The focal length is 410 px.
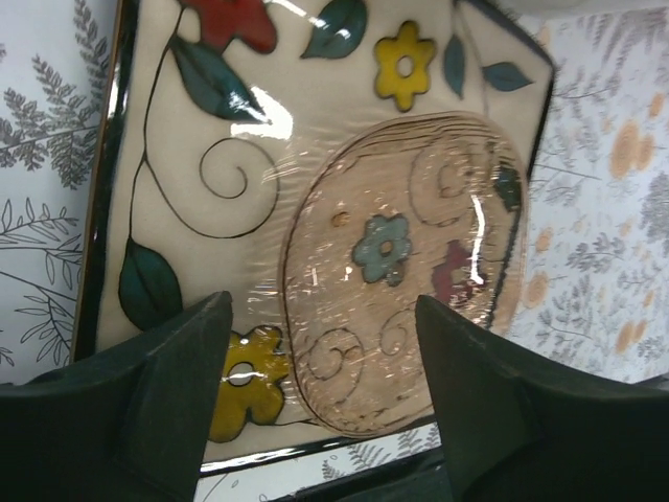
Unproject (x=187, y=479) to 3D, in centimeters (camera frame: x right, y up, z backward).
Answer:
(-3.6, -5.9, -10.6)

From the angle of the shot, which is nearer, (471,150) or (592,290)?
(471,150)

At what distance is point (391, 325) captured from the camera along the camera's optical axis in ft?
0.686

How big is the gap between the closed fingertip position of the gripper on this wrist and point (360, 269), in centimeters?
4.5

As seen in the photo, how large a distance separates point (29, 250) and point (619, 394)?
15.1 centimetres

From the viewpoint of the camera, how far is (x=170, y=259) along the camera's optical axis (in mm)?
136

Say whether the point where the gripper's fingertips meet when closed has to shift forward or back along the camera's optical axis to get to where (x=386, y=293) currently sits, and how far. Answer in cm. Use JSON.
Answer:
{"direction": "forward", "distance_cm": 5.2}

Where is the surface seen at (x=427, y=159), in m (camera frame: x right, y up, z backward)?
(0.048, 0.045, -0.195)

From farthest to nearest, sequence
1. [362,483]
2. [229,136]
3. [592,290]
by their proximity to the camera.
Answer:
[592,290], [362,483], [229,136]

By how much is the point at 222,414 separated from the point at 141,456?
8.4cm

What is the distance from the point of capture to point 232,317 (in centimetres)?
15.6

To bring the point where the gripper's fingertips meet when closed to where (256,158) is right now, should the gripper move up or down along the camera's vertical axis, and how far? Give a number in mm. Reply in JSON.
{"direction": "up", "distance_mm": 53}

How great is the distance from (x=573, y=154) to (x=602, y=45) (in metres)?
0.072

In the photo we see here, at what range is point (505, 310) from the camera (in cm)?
28.0

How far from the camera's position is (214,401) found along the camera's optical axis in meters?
0.132

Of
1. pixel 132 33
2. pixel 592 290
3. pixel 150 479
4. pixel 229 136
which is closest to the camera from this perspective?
pixel 150 479

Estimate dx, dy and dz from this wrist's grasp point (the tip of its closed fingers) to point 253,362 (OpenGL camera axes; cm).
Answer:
(-2.8, -2.6, -1.8)

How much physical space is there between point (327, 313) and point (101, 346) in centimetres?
9.1

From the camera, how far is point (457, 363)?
105 mm

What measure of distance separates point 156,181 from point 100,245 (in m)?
0.025

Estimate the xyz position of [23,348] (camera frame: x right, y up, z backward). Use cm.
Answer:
(-9.7, -3.0, -13.0)

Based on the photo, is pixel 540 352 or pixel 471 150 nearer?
pixel 471 150

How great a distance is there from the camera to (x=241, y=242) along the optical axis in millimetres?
152

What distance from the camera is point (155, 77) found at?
11.7cm

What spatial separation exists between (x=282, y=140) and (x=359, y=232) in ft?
0.180

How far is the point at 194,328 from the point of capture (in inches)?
4.38

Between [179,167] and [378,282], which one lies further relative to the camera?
[378,282]
